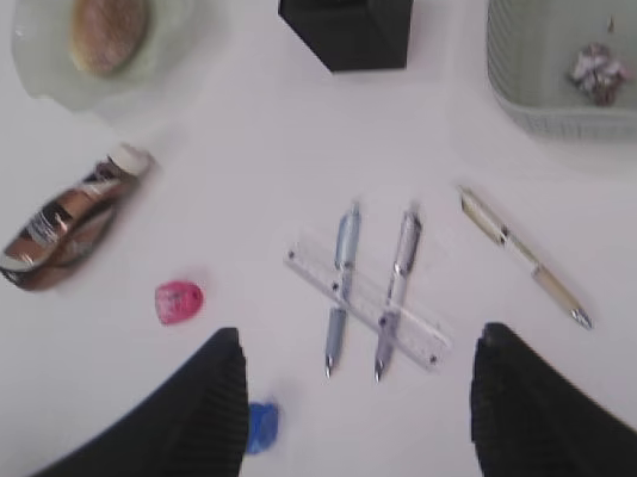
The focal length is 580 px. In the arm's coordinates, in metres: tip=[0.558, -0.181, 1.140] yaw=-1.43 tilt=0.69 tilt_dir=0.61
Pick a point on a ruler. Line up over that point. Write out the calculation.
Ruler: at (364, 304)
Going straight down, the gripper lands at: (510, 328)
Offset right in the picture: about -0.113 m
Offset up in the picture: about 0.020 m
Picture right, in the arm's axes = (cos(yaw), sin(yaw)) = (cos(-1.43), sin(-1.43)) = (0.140, -0.990)
Picture up, in the arm's axes = (-sin(yaw), cos(yaw)) = (0.990, 0.140)
Move = offset right * picture right + offset up * picture up = -0.113 * (0.140, -0.990) + 0.020 * (0.990, 0.140) = (0.004, 0.115) m
Goal = tip + move = (0.558, -0.181) + (0.004, 0.115) = (0.562, -0.066) m
Distance to move = sqrt(0.004^2 + 0.115^2) = 0.115 m
Lined up before the move (within 0.02 m)? 0.115 >= 0.02, so no
